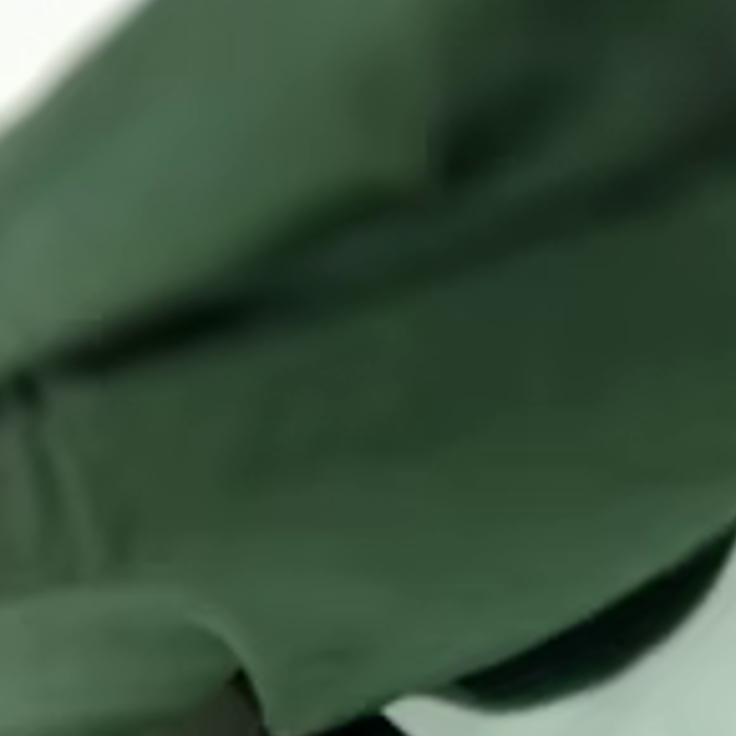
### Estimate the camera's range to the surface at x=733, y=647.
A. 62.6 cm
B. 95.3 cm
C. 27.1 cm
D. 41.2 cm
C. 27.1 cm

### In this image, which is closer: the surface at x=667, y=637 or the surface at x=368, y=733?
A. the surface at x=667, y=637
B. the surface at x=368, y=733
B. the surface at x=368, y=733

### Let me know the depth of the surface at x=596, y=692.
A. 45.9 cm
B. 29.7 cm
B. 29.7 cm

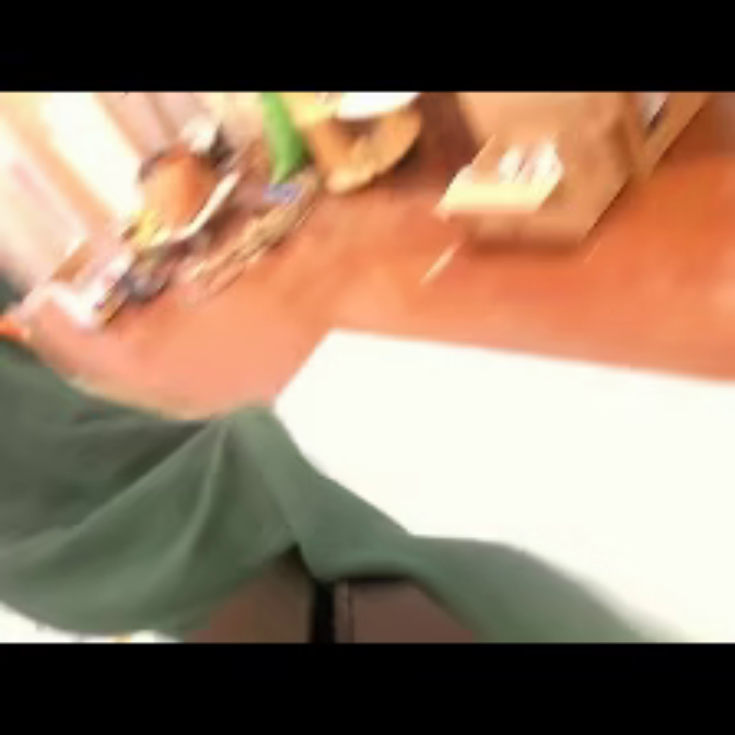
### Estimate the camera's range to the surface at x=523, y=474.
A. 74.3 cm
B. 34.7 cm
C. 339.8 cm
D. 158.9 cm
A. 74.3 cm

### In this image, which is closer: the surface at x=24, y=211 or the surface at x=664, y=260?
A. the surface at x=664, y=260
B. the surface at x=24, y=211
A. the surface at x=664, y=260

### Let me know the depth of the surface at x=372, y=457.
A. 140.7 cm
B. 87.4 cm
B. 87.4 cm

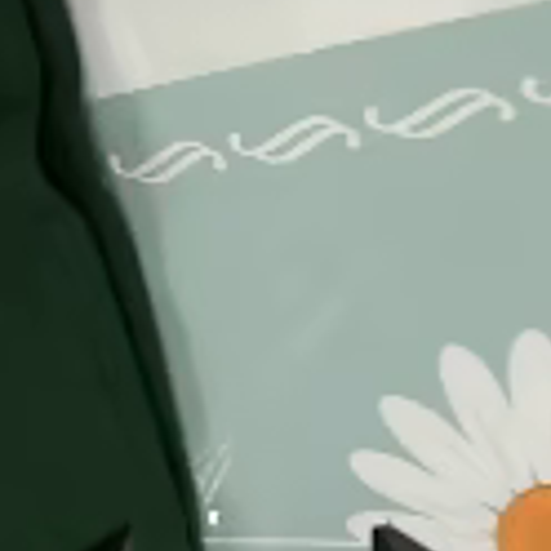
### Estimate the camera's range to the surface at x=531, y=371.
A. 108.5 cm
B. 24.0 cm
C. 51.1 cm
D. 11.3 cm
B. 24.0 cm

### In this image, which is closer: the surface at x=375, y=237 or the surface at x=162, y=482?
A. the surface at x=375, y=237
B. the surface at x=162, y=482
A. the surface at x=375, y=237

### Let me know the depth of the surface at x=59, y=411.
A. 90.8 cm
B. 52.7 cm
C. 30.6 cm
C. 30.6 cm

